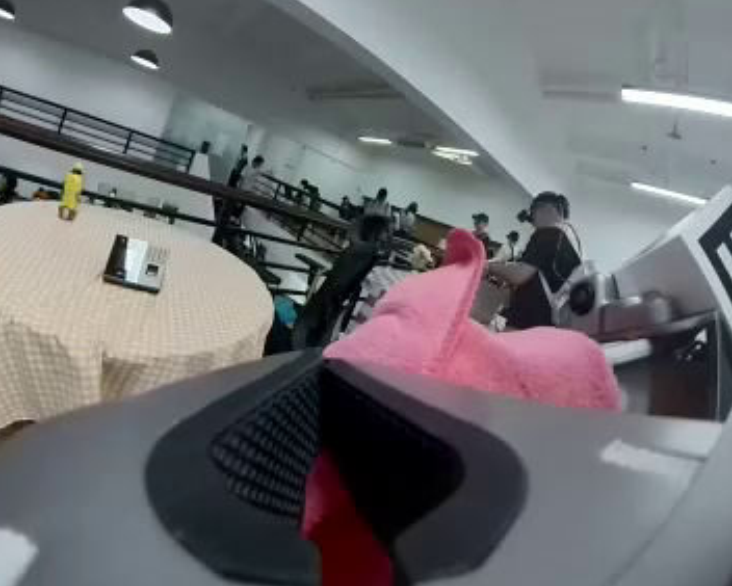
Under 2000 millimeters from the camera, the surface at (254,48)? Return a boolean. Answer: False
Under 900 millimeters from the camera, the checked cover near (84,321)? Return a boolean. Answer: True
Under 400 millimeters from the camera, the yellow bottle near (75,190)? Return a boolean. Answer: False
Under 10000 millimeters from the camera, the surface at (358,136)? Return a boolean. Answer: True
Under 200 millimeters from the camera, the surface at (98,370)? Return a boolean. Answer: False
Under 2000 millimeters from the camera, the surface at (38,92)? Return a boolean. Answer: False
